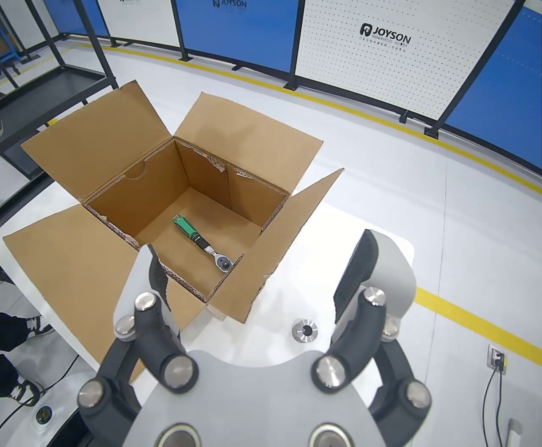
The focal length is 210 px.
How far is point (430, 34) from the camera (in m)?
1.321
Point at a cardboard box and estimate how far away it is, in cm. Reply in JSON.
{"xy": [77, 253], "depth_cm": 28.9}
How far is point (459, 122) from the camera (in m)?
1.617
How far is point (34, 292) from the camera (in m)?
0.427
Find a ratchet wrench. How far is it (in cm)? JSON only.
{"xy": [202, 242], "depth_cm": 47.4}
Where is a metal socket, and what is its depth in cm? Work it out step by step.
Position in the image: (303, 332)
Edge pixels: (291, 331), (317, 331)
Span in pixels = 317 - 291 = 26 px
True span: about 5.2 cm
Depth = focal length * true span / span in pixels = 210 * 5.2 / 26 = 42.0 cm
